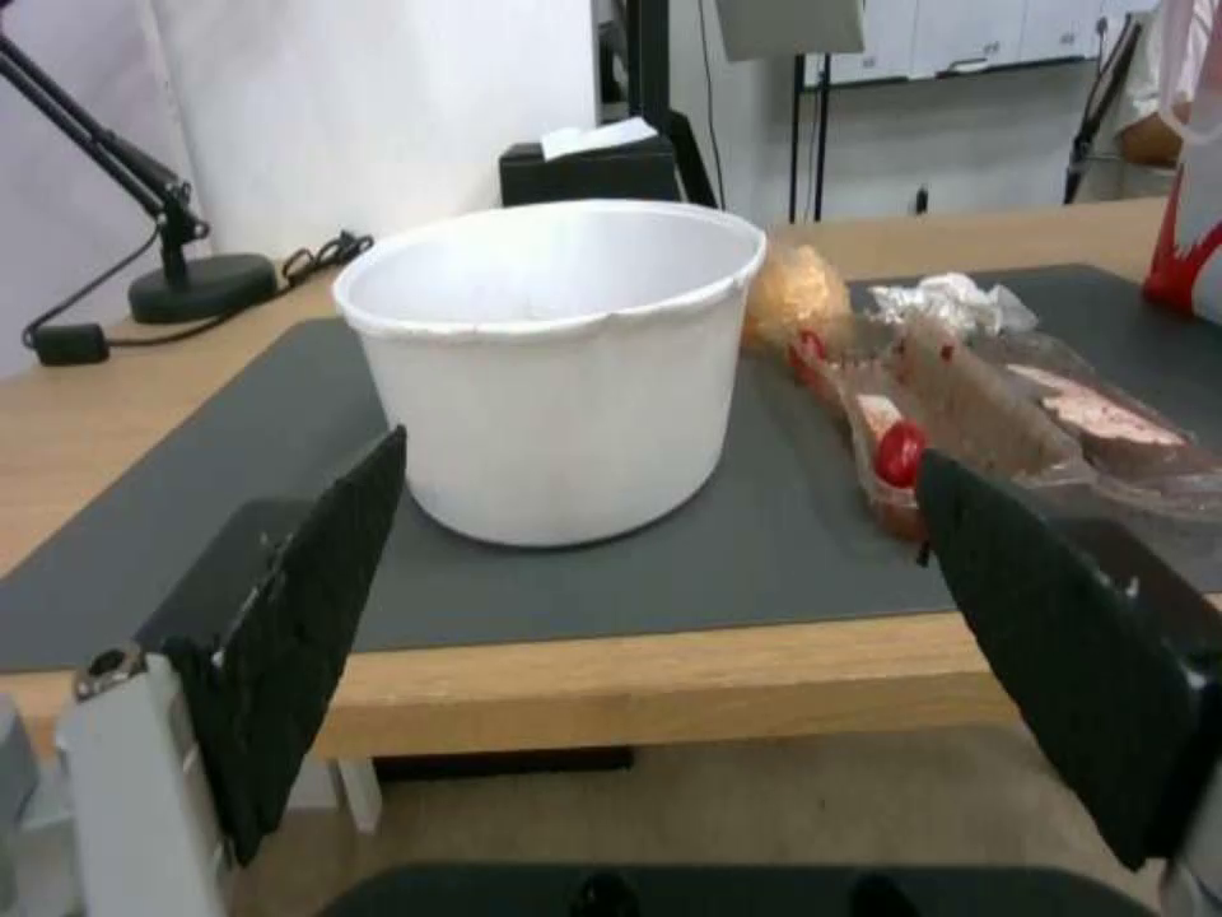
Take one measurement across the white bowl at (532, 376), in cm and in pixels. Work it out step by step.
Real size ~ 17.9 cm
Edge pixels: (377, 392), (737, 357)
Size in the image = sqrt((737 - 377)**2 + (392 - 357)**2) = 362 px
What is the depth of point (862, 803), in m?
1.105
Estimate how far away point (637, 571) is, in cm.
29.0
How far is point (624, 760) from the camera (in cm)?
120.4
